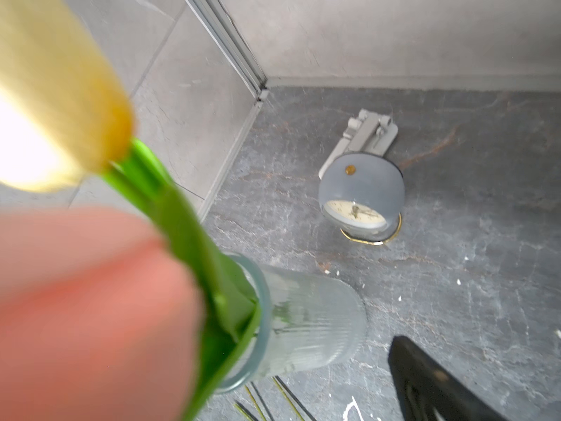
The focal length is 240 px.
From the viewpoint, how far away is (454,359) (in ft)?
0.729

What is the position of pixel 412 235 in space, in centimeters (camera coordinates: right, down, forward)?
(15.4, 2.7, 27.4)

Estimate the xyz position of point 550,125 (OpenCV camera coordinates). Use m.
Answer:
(0.280, -0.082, 0.245)

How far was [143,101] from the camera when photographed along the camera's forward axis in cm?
40.0

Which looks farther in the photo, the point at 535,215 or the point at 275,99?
the point at 275,99

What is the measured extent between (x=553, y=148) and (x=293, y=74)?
0.397 m

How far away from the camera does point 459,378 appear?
0.217m

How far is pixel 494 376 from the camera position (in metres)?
0.207

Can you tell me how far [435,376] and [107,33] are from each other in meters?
0.495

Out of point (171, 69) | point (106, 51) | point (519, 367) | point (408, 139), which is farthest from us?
point (171, 69)

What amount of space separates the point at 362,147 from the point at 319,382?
273mm

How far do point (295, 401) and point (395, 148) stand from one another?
320 millimetres

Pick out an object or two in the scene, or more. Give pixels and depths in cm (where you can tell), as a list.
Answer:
- grey clock [361,193]: 21.7 cm
- clear glass vase [312,320]

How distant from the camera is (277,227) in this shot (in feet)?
1.205

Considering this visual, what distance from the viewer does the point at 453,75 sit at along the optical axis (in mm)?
311

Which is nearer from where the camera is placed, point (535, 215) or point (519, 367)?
point (519, 367)

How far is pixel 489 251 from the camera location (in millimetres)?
235

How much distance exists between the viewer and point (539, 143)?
0.804 feet
